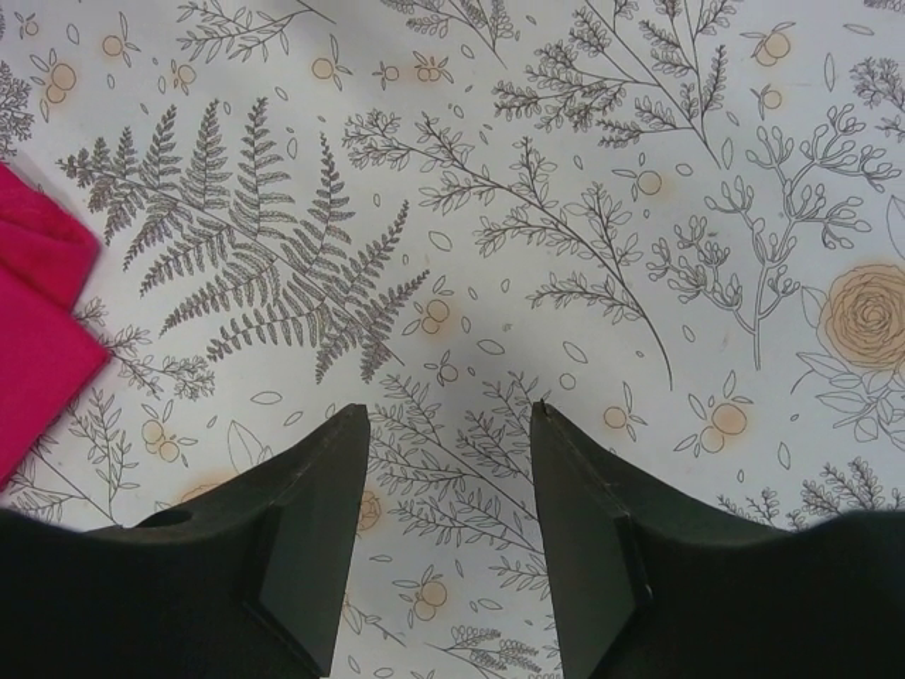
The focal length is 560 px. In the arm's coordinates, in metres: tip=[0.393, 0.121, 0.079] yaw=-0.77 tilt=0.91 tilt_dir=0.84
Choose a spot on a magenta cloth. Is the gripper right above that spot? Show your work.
Magenta cloth: pixel (51, 357)
Going straight down, the gripper lands at: (459, 402)
Gap right in the image ~ -0.157 m
Gap up in the image ~ 0.017 m
Image right, in the arm's axes = (cos(yaw), sin(yaw)) = (cos(-0.77), sin(-0.77)) = (0.718, -0.696)
Image up, in the arm's axes = (-sin(yaw), cos(yaw)) = (0.696, 0.718)
Move = gap right * image right + gap up * image up = -0.157 * (0.718, -0.696) + 0.017 * (0.696, 0.718) = (-0.101, 0.121) m
New position = tip + move = (0.393, 0.121) + (-0.101, 0.121) = (0.292, 0.242) m
Length of the move = sqrt((-0.101)**2 + 0.121**2) = 0.158 m
Lined up (within 0.02 m)? 0.158 >= 0.02, so no
